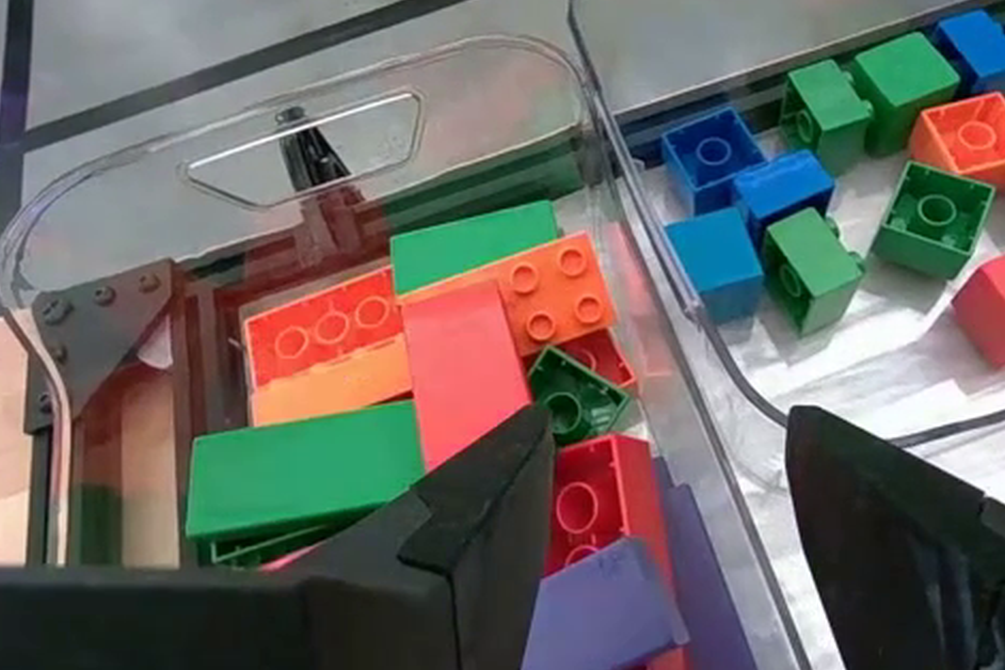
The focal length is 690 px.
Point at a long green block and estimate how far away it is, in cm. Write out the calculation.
Position in the image: (299, 474)
Endpoints: (292, 422), (309, 523)
Apparent span = √((309 - 292)² + (523 - 422)²) = 102 px
Real span ≈ 3.1 cm
Distance = focal length · real span / apparent span = 690 · 3.1 / 102 = 21.0 cm
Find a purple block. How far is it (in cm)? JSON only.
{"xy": [609, 621], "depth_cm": 14.9}
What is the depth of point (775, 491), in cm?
24.2
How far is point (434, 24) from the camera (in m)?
1.65
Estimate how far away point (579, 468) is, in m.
0.18
